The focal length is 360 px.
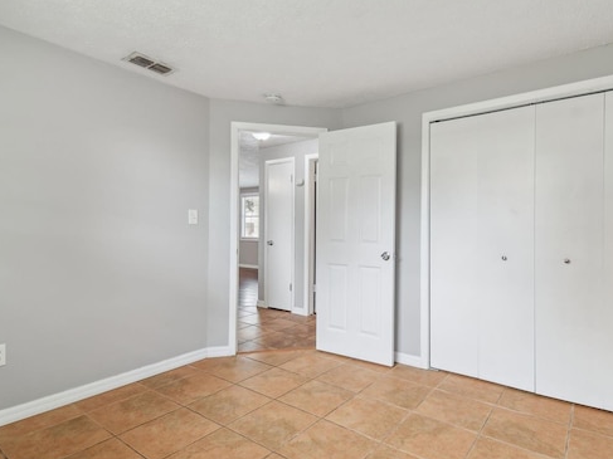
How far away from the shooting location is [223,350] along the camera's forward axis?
11.0ft

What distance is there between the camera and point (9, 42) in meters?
2.28

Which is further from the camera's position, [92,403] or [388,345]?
[388,345]

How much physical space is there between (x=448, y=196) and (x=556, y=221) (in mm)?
766

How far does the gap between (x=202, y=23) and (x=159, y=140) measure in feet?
3.75

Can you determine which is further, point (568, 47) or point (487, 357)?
point (487, 357)

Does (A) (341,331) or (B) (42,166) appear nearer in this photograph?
(B) (42,166)

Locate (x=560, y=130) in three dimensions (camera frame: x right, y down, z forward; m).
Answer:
(1.70, -0.66, 2.30)

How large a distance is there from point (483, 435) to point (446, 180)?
5.83ft

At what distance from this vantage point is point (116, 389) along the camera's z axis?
2.71 m

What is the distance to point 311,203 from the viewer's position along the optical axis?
4.82 metres

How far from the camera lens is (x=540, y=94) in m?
2.37

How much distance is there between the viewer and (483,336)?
262 cm

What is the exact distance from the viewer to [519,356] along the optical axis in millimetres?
2457

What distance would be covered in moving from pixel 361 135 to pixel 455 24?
1.25 meters

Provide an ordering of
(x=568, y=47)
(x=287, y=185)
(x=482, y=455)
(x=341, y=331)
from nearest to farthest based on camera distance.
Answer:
(x=482, y=455)
(x=568, y=47)
(x=341, y=331)
(x=287, y=185)

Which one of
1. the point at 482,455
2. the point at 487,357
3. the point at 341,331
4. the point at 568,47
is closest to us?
the point at 482,455

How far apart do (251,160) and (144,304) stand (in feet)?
15.2

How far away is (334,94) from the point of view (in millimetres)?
3183

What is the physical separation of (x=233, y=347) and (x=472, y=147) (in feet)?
8.72

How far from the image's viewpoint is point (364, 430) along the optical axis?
2.05 meters

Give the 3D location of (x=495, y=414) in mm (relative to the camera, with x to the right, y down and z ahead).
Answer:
(1188, 1161, 2171)

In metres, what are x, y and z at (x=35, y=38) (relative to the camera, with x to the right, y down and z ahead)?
(-1.63, -1.16, 2.38)
